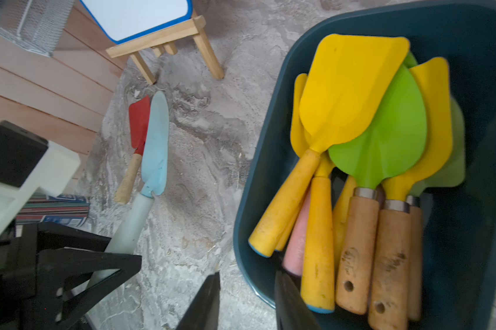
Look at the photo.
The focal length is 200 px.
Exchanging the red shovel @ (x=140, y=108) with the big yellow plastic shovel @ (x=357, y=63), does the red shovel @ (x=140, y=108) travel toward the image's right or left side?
Right.
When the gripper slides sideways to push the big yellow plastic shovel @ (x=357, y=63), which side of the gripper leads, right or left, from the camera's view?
Right.
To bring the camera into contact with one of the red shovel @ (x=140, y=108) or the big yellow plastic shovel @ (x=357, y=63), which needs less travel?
The big yellow plastic shovel.
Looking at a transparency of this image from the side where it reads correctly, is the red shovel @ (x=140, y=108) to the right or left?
Left.
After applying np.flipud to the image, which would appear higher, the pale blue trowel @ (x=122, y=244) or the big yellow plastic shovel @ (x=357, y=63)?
The pale blue trowel.
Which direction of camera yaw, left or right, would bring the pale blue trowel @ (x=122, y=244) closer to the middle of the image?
Left.
